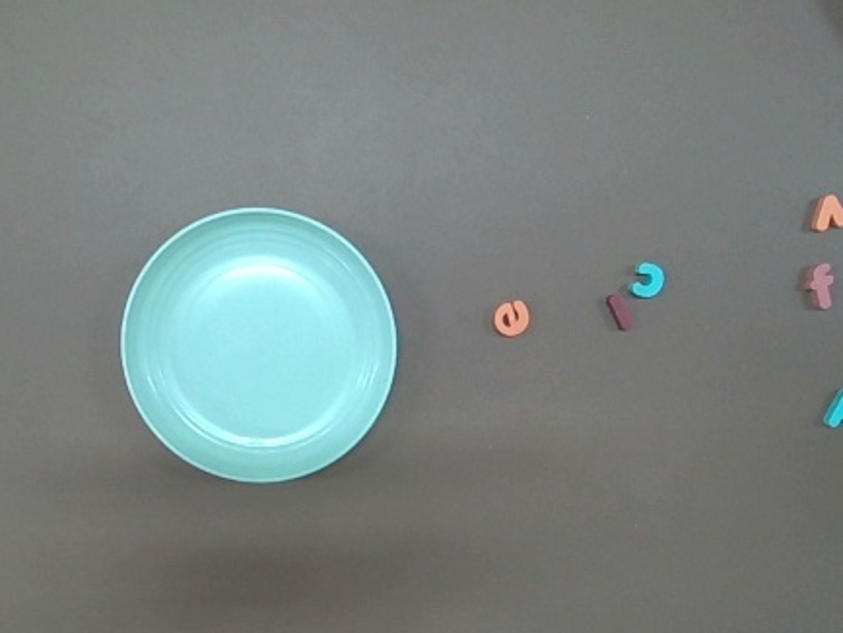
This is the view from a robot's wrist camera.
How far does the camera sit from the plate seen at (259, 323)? ~556 mm.
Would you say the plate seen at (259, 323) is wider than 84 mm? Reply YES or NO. YES.
